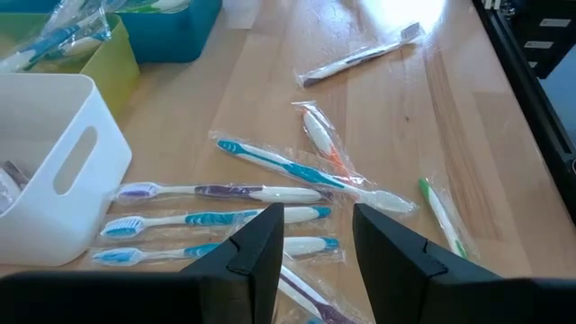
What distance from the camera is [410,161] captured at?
0.275m

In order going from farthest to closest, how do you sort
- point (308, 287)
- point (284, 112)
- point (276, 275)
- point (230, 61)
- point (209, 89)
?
point (230, 61), point (209, 89), point (284, 112), point (308, 287), point (276, 275)

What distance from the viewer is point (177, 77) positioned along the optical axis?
359 mm

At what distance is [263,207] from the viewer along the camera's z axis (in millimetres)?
247

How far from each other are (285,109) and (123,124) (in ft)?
0.579

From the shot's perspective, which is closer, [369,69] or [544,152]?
[544,152]

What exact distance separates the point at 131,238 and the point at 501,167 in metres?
0.332

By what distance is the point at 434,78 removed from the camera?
0.345 meters

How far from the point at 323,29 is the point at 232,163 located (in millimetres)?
256

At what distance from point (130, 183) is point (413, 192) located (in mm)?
257

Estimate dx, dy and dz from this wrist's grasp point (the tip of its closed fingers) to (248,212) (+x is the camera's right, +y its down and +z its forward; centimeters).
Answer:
(-4.5, 2.1, 13.1)

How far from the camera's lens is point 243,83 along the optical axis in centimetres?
34.9

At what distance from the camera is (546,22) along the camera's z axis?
519 millimetres

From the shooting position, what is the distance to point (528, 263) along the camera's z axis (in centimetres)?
21.7

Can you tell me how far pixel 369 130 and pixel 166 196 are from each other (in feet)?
0.674

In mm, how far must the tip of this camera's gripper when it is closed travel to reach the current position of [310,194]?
140

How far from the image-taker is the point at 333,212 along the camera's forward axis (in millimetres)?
244

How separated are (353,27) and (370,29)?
24mm

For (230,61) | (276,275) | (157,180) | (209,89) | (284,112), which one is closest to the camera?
(276,275)

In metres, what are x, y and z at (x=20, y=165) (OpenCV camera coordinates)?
(-0.259, 0.000, 0.277)

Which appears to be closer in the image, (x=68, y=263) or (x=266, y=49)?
(x=68, y=263)

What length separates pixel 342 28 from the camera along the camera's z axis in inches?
16.31

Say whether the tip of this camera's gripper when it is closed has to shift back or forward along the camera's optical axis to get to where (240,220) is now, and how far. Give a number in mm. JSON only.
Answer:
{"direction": "forward", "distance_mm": 129}

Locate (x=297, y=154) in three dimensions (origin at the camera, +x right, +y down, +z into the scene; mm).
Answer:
(7, -10, 283)

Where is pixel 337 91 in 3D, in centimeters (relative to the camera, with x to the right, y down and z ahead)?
(5.3, -8.5, 33.6)

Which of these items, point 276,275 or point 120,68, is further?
point 120,68

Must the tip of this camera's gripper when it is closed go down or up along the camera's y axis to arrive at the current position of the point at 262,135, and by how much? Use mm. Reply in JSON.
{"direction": "up", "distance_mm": 49}
